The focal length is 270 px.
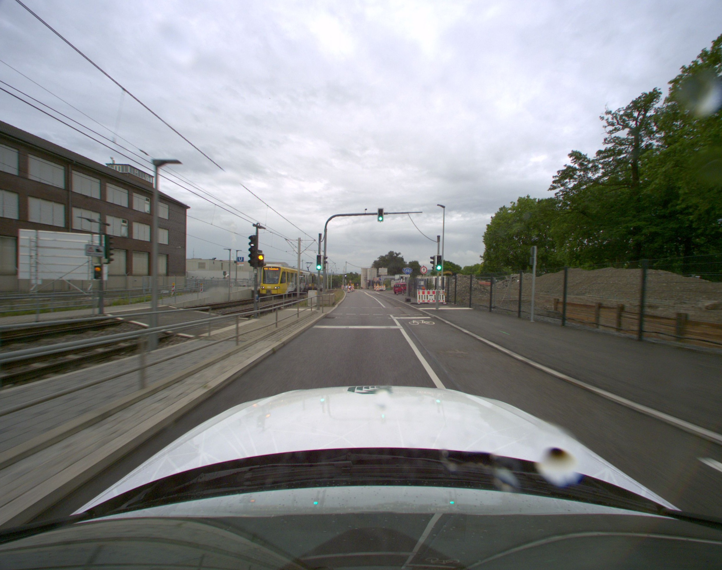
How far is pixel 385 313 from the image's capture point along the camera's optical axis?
14.2 meters

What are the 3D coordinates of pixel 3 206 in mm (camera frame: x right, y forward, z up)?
(-35308, 26330, 7415)

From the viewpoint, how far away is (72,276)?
57.4 ft

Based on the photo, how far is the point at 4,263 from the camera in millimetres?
26595

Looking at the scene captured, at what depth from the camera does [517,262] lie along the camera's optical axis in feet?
239

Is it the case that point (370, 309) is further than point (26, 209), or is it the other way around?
point (26, 209)

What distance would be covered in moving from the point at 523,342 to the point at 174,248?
193 ft

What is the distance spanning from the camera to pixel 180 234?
51.2 metres

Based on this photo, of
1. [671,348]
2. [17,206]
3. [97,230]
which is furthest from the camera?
[97,230]

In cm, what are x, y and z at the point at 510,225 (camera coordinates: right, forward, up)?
(4208, 7880, 1665)

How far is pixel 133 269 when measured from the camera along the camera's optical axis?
1624 inches

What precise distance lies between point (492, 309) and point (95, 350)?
56.3ft

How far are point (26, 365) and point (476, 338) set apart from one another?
1046cm

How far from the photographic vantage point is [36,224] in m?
28.8

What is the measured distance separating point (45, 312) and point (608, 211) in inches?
2088

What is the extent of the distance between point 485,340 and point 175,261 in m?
57.9

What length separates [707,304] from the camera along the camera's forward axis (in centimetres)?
1419

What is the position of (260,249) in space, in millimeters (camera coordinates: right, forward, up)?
(-4855, 12382, 1547)

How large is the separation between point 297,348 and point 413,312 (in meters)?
9.21

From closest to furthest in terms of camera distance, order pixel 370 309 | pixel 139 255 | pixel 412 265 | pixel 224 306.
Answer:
pixel 370 309 → pixel 224 306 → pixel 412 265 → pixel 139 255

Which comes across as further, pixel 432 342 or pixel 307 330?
pixel 307 330

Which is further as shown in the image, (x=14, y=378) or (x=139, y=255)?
(x=139, y=255)

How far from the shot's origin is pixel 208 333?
8.78m
